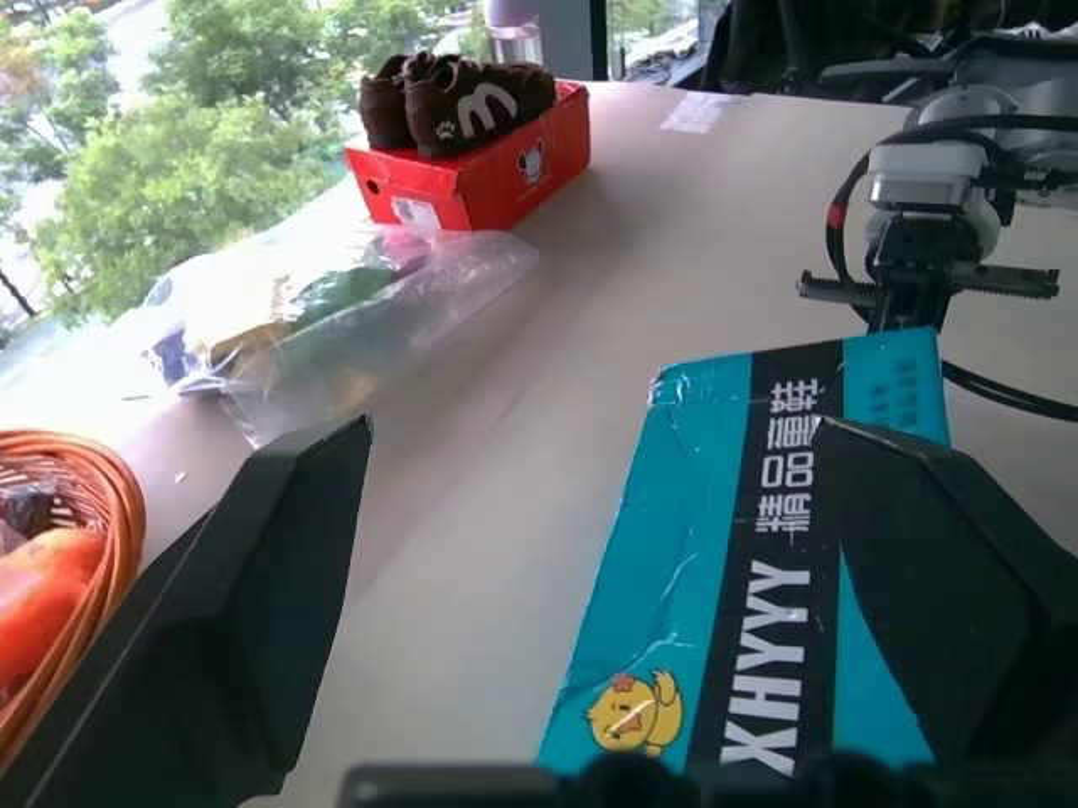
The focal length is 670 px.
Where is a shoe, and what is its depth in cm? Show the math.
Pixel: (462, 101)
Edge pixels: (464, 59), (494, 139)
Size in pixels = √((494 − 464)² + (139 − 59)²) = 85 px
Real size ≈ 7.0 cm
Depth = focal length × real size / size in pixels = 670 × 7.0 / 85 = 55.2 cm
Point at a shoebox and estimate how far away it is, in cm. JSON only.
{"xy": [484, 189], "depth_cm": 59.1}
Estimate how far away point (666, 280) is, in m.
0.546
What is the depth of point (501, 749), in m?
0.317
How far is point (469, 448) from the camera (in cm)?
45.5
